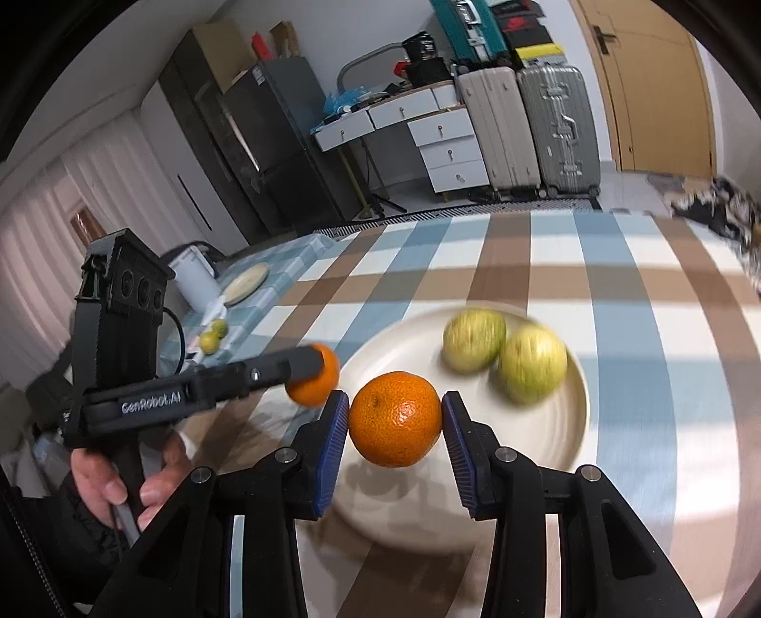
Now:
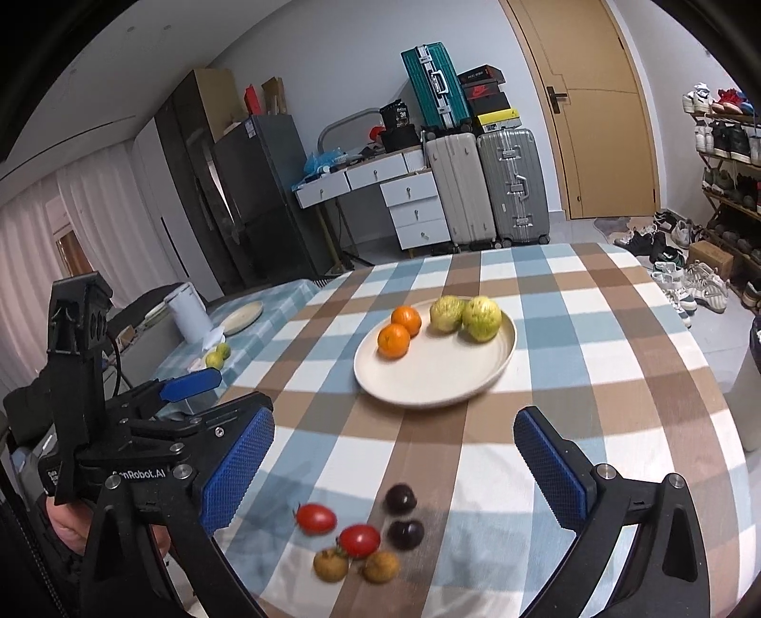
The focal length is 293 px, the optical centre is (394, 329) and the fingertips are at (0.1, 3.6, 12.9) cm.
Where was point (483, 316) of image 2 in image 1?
[536, 373]
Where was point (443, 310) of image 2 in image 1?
[465, 340]
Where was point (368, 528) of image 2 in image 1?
out of view
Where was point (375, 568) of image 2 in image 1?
out of view
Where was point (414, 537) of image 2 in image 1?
out of view
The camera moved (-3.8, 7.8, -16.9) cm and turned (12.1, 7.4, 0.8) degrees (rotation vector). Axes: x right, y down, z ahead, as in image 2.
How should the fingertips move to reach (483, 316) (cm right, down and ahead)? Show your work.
Same point in image 1: (536, 373)
Lens distortion: small
Corrected for the turn = (536, 373) rotated by (-12.1, -7.4, -0.8) degrees = (499, 433)
Parallax in y = 433 - 316 = 117 px
Pixels from centre = 433 - 329 = 104 px
Depth = (focal length * move down - pixels from centre * move ahead) / parallax = (293 * 7.8 - 104 * (-16.9)) / 117 = (2285.4 - (-1757.6)) / 117 = 4043 / 117 = 34.6 cm
Right of the camera ≈ 10.8 cm
Down from the camera ≈ -1.5 cm
From the fingertips = (right, down, depth) - fingertips = (10.8, -1.5, 34.6) - (0.1, 3.6, 12.9) = (10.7, -5.1, 21.7) cm
Between the fingers? no
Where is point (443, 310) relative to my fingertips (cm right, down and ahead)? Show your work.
Same point in image 1: (465, 340)
Lens distortion: small
Corrected for the turn = (465, 340) rotated by (-12.1, -7.4, -0.8) degrees = (428, 402)
Parallax in y = 402 - 310 = 92 px
Pixels from centre = 402 - 329 = 73 px
Depth = (focal length * move down - pixels from centre * move ahead) / parallax = (293 * 7.8 - 73 * (-16.9)) / 92 = (2285.4 - (-1233.7)) / 92 = 3519.1 / 92 = 38.3 cm
Right of the camera = (x - centre x) * depth / focal length = (443 - 394) * 38.3 / 293 = 6.4 cm
Down from the camera = (y - centre y) * depth / focal length = (310 - 329) * 38.3 / 293 = -2.5 cm
From the fingertips = (right, down, depth) - fingertips = (6.4, -2.5, 38.3) - (0.1, 3.6, 12.9) = (6.3, -6.1, 25.4) cm
Between the fingers? no
